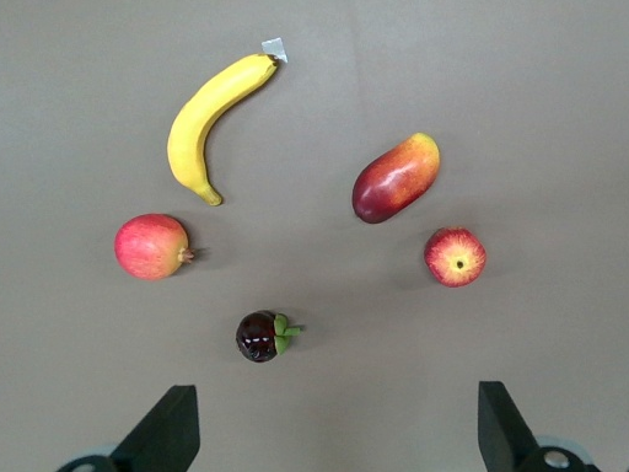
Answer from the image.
narrower than 30 millimeters, the apple @ <456, 257>? Reply YES or NO. NO.
Guess how far the banana @ <248, 74> is from the lens. It's 524 millimeters away.
Looking at this photo, what's the depth of the apple @ <456, 257>? The depth is 536 millimeters.
